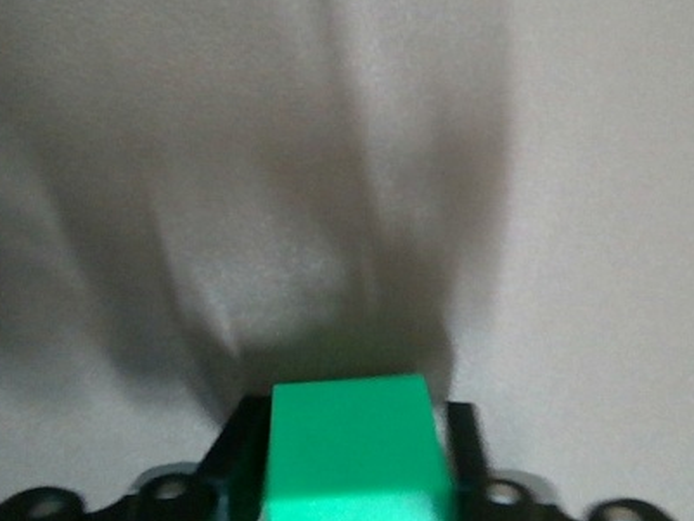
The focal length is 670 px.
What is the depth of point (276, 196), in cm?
14.4
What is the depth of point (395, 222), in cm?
15.1
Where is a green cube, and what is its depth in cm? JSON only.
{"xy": [359, 501], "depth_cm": 11.8}
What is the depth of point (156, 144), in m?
0.135
